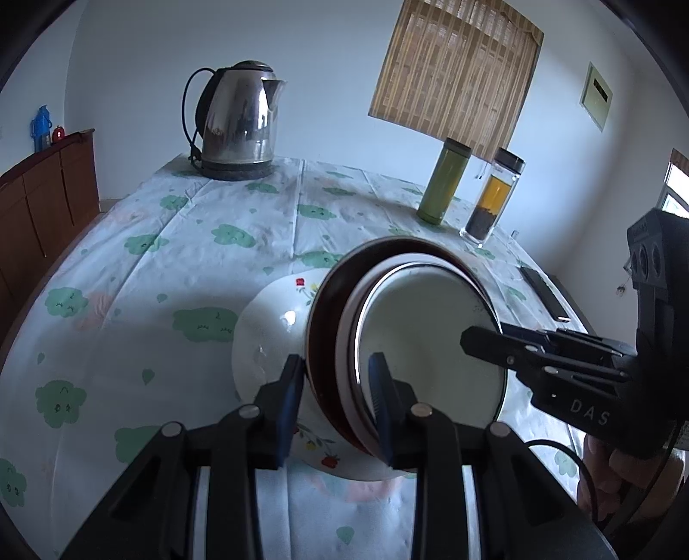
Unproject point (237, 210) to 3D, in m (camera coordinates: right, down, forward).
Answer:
(-0.149, -0.126, 0.363)

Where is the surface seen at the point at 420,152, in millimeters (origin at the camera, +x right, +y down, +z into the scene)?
(603, -1018, 1627)

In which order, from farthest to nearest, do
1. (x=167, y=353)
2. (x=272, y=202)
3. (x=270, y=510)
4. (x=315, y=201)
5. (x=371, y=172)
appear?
(x=371, y=172) > (x=315, y=201) > (x=272, y=202) > (x=167, y=353) > (x=270, y=510)

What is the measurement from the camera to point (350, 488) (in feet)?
0.46

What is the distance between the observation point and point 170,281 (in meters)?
0.23

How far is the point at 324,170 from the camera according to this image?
0.61 m

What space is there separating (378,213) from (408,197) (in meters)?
0.19

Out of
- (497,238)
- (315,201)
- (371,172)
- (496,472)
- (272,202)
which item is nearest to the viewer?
(496,472)

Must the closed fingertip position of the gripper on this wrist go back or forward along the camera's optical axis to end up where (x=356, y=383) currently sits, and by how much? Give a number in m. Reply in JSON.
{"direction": "back", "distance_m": 0.029}

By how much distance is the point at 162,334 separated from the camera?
188 millimetres

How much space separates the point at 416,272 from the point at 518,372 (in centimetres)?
8.1

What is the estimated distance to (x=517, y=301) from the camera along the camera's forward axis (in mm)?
368

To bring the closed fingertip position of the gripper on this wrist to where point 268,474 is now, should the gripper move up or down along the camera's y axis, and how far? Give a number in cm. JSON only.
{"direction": "down", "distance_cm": 8.1}

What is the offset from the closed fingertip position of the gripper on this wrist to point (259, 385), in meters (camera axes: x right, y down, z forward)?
(-0.045, 0.018, 0.011)

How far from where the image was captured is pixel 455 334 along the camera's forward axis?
0.516 ft

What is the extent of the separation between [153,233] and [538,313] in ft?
2.07

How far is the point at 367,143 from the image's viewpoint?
5.153 ft

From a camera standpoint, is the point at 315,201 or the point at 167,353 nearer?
the point at 167,353

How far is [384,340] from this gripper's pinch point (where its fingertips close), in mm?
40

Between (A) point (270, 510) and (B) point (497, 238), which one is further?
(B) point (497, 238)

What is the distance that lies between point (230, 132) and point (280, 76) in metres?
1.31

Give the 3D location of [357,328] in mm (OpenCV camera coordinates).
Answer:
(9, 14, 109)

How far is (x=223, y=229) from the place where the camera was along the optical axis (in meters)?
0.32

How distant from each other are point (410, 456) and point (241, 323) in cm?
13.4

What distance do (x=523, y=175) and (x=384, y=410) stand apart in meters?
2.57

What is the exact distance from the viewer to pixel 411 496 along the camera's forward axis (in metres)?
0.14

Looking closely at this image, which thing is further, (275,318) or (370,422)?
(275,318)
